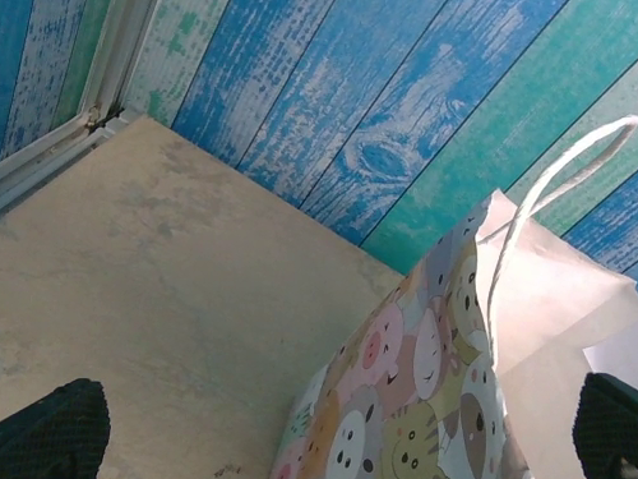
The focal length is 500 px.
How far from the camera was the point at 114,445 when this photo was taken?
349mm

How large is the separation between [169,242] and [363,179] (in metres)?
0.25

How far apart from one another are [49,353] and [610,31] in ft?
1.87

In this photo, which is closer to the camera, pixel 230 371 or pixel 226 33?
pixel 230 371

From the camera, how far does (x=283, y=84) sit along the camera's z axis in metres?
0.57

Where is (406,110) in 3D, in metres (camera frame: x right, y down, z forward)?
(0.099, -0.145, 0.557)

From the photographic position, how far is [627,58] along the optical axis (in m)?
0.48

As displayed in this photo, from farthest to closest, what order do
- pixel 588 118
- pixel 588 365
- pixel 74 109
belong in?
pixel 74 109
pixel 588 118
pixel 588 365

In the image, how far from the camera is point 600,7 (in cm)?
46.1

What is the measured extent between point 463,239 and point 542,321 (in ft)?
0.43

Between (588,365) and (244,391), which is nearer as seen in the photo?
(588,365)

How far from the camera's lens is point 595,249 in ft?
1.98

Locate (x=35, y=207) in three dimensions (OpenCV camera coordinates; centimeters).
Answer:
(-24.6, -2.8, 43.9)

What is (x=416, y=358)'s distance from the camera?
25.3 centimetres

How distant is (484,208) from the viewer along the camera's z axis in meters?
0.26

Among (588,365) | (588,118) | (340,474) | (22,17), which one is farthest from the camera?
(588,118)

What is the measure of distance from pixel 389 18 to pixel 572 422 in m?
0.41

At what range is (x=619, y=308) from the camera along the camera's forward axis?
298mm

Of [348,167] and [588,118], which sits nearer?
[588,118]

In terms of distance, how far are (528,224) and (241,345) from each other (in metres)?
0.28

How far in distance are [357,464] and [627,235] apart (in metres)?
0.49

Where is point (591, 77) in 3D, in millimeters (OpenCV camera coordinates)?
(281, -167, 496)

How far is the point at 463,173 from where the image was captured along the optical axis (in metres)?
0.58
